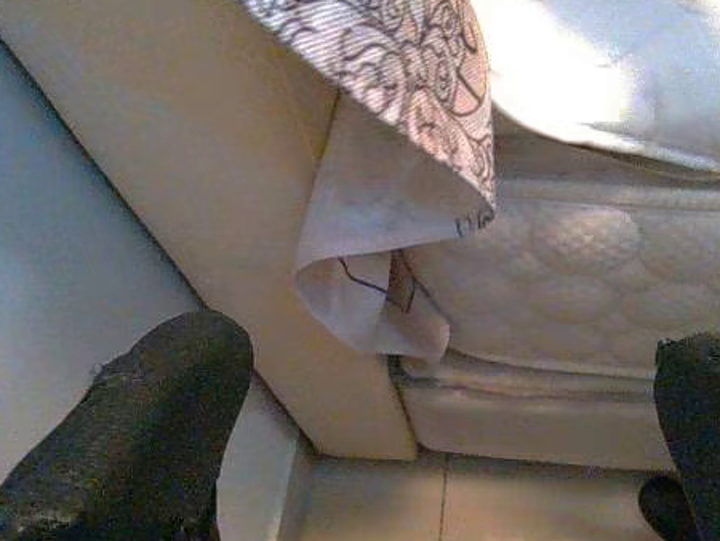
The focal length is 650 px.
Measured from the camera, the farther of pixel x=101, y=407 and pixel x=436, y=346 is pixel x=436, y=346.
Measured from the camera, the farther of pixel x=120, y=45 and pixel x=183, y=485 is pixel x=120, y=45.
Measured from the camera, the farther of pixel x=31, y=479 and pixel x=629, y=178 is pixel x=629, y=178.
